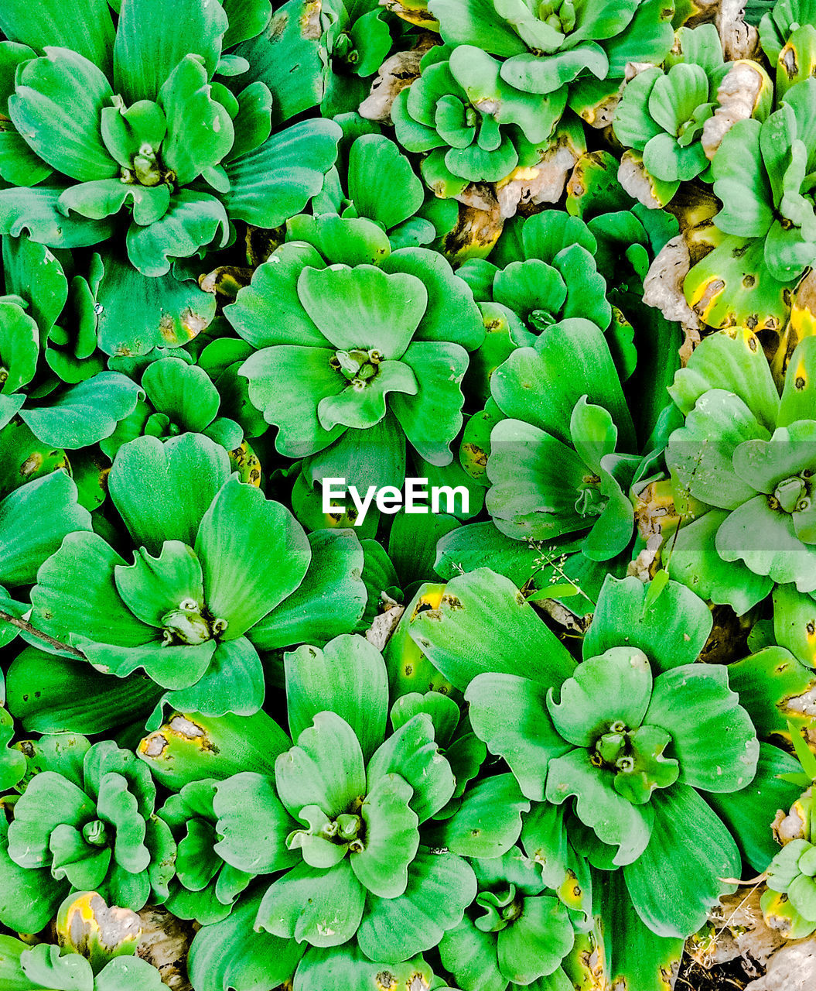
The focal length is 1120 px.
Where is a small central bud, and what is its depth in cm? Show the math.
Position in the image: (190, 625)
Endpoints: (162, 623), (227, 625)
Apparent size = √((227 - 162)² + (625 - 623)²) = 65 px
Real size ≈ 2.6 cm
Depth = focal length × real size / apparent size = 1120 × 2.6 / 65 = 44.8 cm
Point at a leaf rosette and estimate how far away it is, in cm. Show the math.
Position in the image: (195, 580)
Endpoints: (41, 570), (364, 591)
Apparent size = √((364 - 41)² + (591 - 570)²) = 324 px
Real size ≈ 13.1 cm
Depth = focal length × real size / apparent size = 1120 × 13.1 / 324 = 45.3 cm
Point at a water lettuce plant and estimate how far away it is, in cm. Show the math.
Position in the image: (613, 738)
Endpoints: (470, 572), (732, 887)
Apparent size = √((732 - 470)² + (887 - 572)²) = 410 px
Real size ≈ 15.5 cm
Depth = focal length × real size / apparent size = 1120 × 15.5 / 410 = 42.3 cm
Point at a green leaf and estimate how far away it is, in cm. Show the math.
Position in the image: (476, 636)
Endpoints: (418, 613), (572, 661)
Apparent size = √((572 - 418)² + (661 - 613)²) = 161 px
Real size ≈ 6.4 cm
Depth = focal length × real size / apparent size = 1120 × 6.4 / 161 = 44.5 cm
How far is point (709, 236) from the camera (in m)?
0.466
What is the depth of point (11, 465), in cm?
47.0
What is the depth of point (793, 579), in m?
0.424
